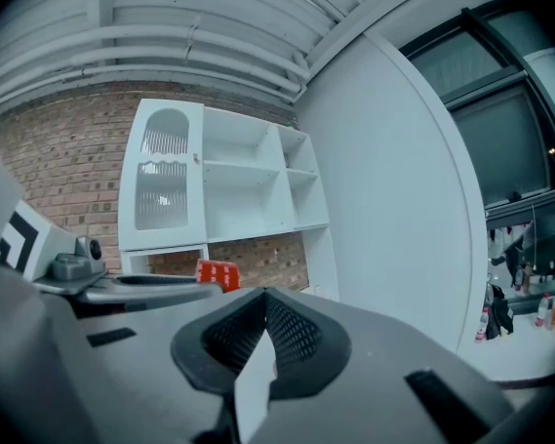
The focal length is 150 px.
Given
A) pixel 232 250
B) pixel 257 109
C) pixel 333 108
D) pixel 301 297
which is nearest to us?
pixel 301 297

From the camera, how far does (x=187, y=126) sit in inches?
19.32

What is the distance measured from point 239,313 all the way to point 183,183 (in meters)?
0.543

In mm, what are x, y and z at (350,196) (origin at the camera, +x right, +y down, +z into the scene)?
(543, -185, 1025)

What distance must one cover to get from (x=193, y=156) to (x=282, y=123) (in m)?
1.099

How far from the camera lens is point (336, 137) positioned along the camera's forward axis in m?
1.050

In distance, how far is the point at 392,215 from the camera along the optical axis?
79.8 cm

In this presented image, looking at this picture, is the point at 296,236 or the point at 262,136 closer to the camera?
the point at 262,136

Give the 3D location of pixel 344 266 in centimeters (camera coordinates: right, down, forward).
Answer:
(53.4, 35.6, 109.6)

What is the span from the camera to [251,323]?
8.4cm

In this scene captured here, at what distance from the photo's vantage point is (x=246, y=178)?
74.9 cm

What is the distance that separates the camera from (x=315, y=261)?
0.970 m

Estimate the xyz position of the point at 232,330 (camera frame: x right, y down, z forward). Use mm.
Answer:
(-23, 57, 66)

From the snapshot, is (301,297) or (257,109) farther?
(257,109)

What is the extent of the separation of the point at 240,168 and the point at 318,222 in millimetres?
510

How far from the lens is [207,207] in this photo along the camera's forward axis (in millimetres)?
733

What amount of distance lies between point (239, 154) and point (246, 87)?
0.832 meters

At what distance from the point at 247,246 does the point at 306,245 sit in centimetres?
41.7

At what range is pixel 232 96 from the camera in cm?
100.9

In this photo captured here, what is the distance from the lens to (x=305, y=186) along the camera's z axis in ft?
3.155

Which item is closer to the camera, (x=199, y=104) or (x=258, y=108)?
(x=199, y=104)

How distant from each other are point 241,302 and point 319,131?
4.747ft

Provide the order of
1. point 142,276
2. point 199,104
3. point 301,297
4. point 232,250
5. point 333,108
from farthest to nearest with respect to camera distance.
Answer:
point 333,108 > point 232,250 > point 199,104 > point 142,276 > point 301,297
